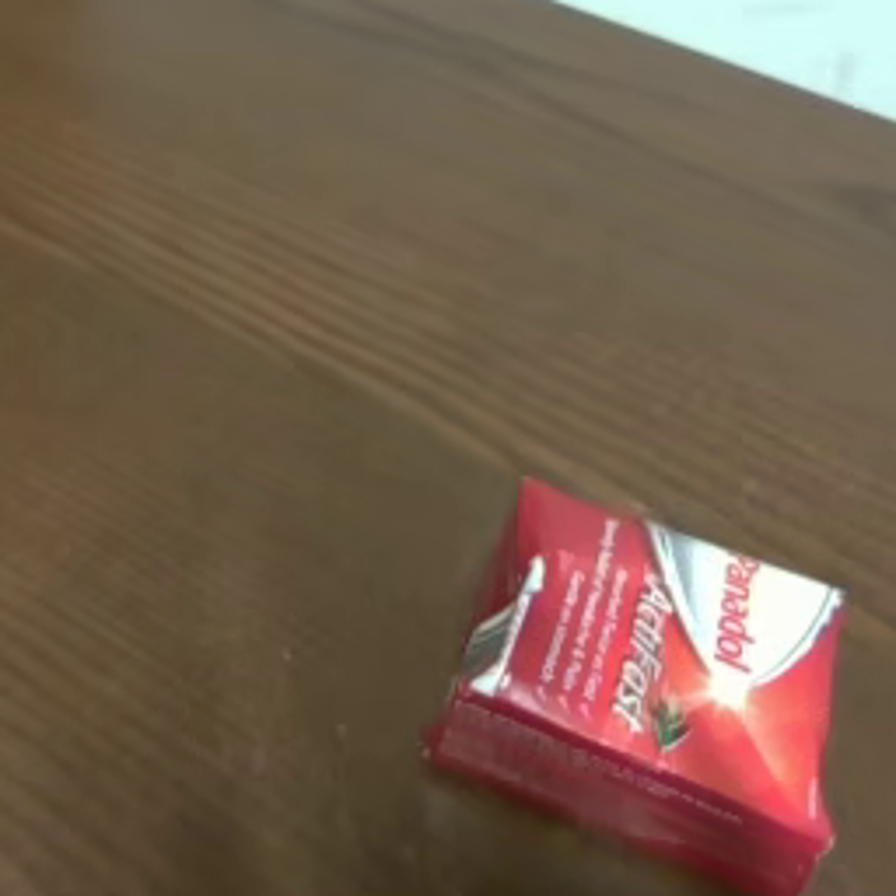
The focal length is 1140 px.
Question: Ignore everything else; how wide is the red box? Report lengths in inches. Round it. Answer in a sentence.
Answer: The red box has a width of 3 inches.

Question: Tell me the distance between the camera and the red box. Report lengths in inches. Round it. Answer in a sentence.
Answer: The red box appears at a camera distance of 10 inches.

